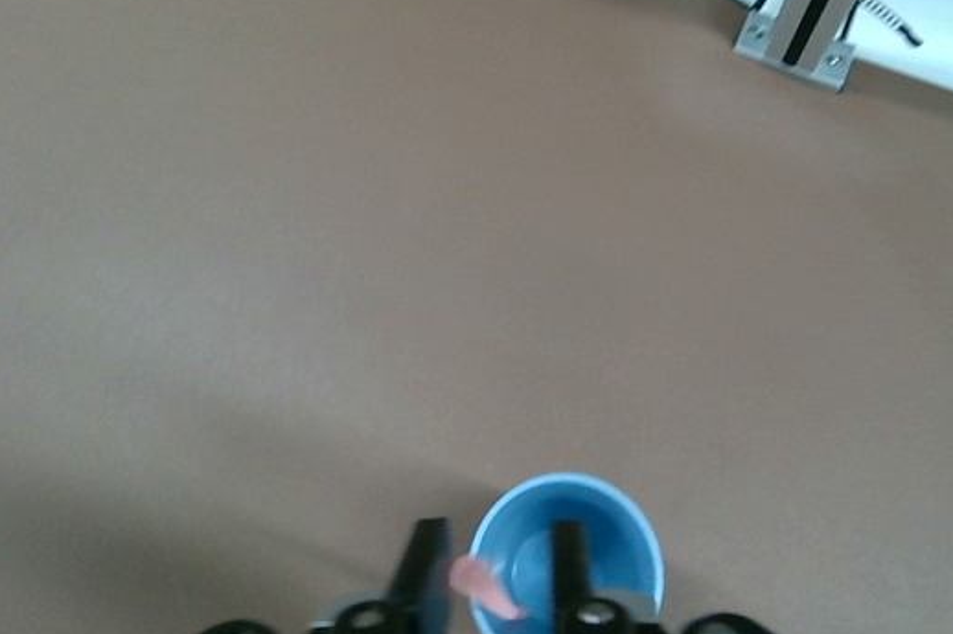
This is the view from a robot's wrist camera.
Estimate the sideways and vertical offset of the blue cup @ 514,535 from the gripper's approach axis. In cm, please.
0.3 to the left, 8.0 down
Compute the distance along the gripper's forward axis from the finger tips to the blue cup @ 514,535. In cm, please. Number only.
18.3
